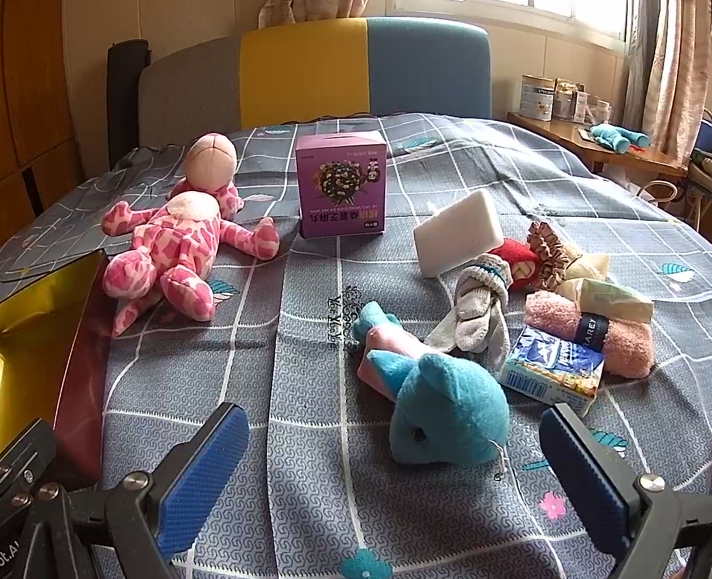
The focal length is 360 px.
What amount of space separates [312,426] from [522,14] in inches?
61.32

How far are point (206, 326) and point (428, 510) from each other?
24.4 centimetres

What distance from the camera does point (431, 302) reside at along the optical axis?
1.103 feet

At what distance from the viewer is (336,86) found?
0.901 m

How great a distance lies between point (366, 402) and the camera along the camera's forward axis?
0.243 metres

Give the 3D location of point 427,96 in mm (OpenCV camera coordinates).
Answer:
(193, -554, 914)

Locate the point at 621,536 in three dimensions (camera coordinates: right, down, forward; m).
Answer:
(0.054, 0.052, 0.046)

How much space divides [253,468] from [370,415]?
86 mm

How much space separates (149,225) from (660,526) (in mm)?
403

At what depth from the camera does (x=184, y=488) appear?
6.8 centimetres

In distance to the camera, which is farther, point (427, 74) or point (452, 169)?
point (427, 74)

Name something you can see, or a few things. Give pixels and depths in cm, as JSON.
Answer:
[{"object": "pink spotted plush doll", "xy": [178, 241], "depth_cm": 32.3}, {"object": "grey glove", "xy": [476, 312], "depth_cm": 26.9}, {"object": "desk", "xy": [594, 147], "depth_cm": 78.4}, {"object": "blue-white packet", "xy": [553, 370], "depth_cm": 22.3}, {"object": "purple carton", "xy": [341, 186], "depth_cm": 40.2}, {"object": "white sponge block", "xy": [459, 232], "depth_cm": 32.5}]

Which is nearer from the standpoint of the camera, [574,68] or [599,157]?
[599,157]

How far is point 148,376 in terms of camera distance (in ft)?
0.867

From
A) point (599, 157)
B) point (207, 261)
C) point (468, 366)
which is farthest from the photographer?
point (599, 157)

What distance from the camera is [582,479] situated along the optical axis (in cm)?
6.9

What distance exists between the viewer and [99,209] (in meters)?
0.643

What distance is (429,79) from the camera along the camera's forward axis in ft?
2.932
